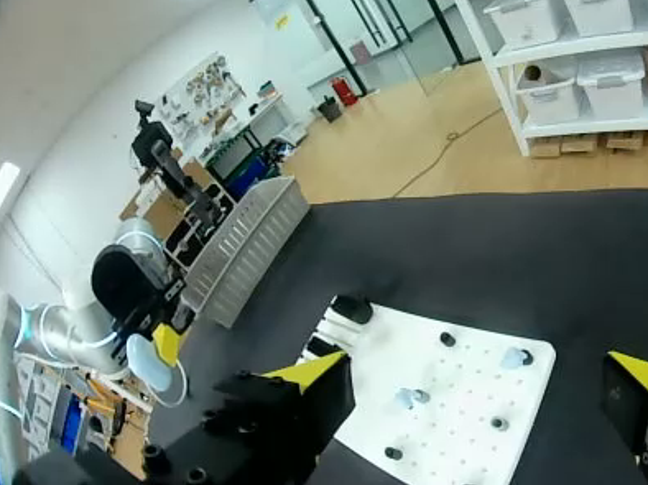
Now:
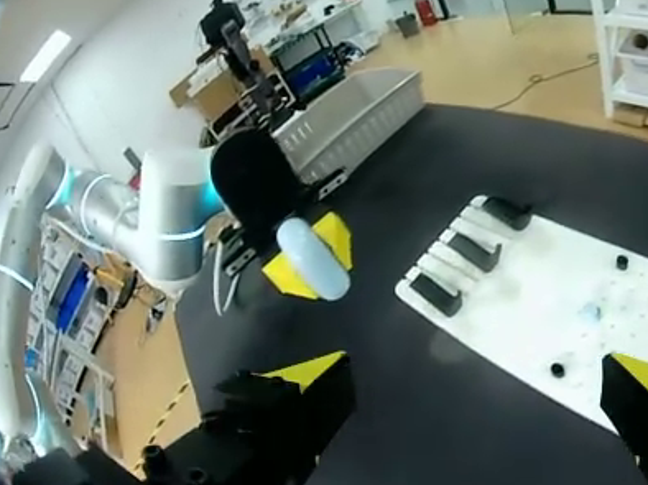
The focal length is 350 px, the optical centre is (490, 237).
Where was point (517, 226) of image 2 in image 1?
[359, 320]
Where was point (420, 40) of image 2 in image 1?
[344, 121]
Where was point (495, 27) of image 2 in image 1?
[410, 92]
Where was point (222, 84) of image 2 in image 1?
[165, 203]
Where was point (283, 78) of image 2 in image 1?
[223, 186]
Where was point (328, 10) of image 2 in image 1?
[252, 110]
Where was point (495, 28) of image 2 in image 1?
[410, 94]
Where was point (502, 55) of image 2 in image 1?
[419, 120]
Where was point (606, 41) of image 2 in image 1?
[503, 83]
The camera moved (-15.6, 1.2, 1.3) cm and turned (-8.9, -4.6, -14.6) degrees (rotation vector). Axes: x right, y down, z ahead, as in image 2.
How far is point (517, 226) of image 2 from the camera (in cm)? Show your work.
Same point in image 1: (359, 320)
Lens distortion: too large to triangulate
Depth by eye ≈ 36.6 cm
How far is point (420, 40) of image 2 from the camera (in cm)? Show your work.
Same point in image 1: (344, 121)
Lens distortion: too large to triangulate
Depth by eye ≈ 342.9 cm
